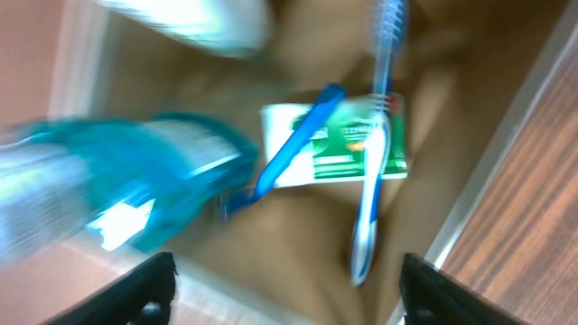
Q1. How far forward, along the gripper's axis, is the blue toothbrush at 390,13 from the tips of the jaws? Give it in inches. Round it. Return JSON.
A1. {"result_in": 5}

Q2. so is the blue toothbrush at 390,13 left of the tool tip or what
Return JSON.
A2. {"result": false}

